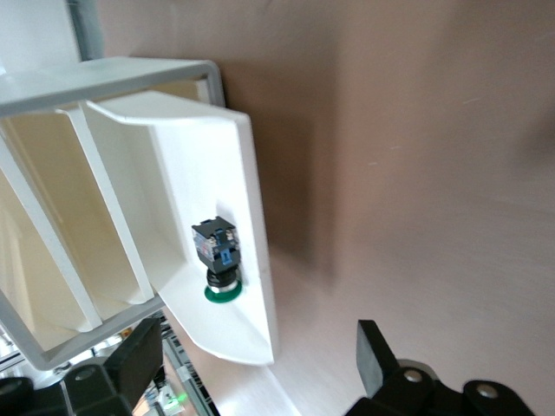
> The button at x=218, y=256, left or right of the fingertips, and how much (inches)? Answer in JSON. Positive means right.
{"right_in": -2}
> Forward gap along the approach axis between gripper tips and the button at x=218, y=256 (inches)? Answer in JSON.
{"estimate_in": 7}
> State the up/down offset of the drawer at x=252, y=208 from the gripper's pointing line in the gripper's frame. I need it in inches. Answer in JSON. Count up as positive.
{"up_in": 2}
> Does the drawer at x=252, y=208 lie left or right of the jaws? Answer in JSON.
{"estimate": "left"}
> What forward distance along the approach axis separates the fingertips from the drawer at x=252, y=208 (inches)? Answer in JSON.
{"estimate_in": 4}
